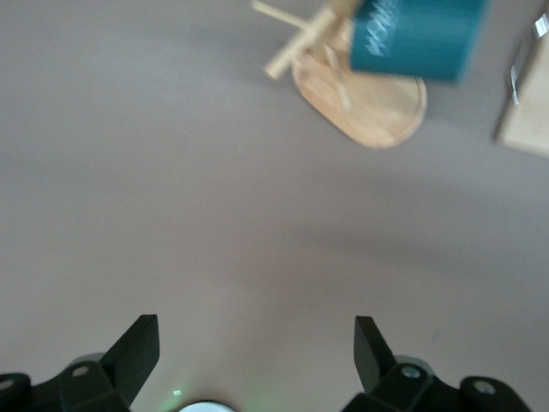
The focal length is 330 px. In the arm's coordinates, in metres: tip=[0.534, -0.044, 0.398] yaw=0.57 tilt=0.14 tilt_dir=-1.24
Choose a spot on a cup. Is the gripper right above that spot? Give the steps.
Cup: pixel (415, 39)
Going straight down, the gripper lands at: (278, 193)
Offset right in the image: about 0.122 m
Offset up in the image: about 0.170 m
Image right, in the arm's axes = (cos(yaw), sin(yaw)) = (cos(0.57), sin(0.57)) = (0.842, 0.540)
Image up, in the arm's axes = (-sin(yaw), cos(yaw)) = (-0.540, 0.842)
Move = offset right * image right + offset up * image up = 0.122 * (0.842, 0.540) + 0.170 * (-0.540, 0.842) = (0.011, 0.209) m
New position = tip + move = (0.534, -0.044) + (0.011, 0.209) = (0.545, 0.165) m
Length of the move = sqrt(0.011^2 + 0.209^2) = 0.209 m
Lined up (within 0.02 m)? 0.209 >= 0.02, so no
